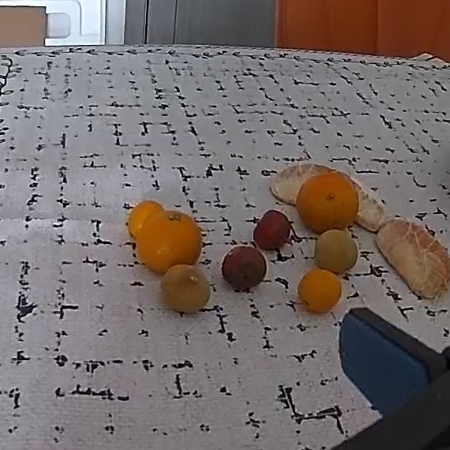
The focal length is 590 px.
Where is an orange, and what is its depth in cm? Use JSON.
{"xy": [170, 239], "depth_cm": 33.7}
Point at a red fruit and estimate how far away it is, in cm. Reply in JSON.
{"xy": [271, 236], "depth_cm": 36.8}
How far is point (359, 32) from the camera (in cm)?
96.7
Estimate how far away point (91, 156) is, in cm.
45.2
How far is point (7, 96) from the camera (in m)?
0.550
